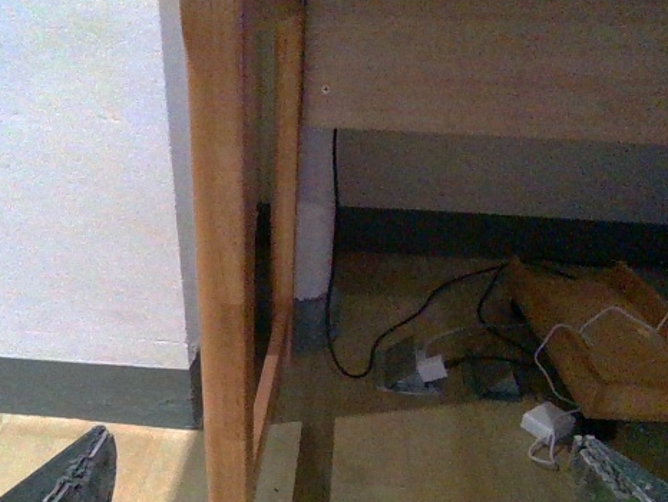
The arm's lateral step to align the jaws with the wooden desk leg @ (221, 297) is 5.8 centimetres to the left.
Only counting the approach direction, the wooden desk leg @ (221, 297) is forward of the fingertip plane by 29.4 centimetres.
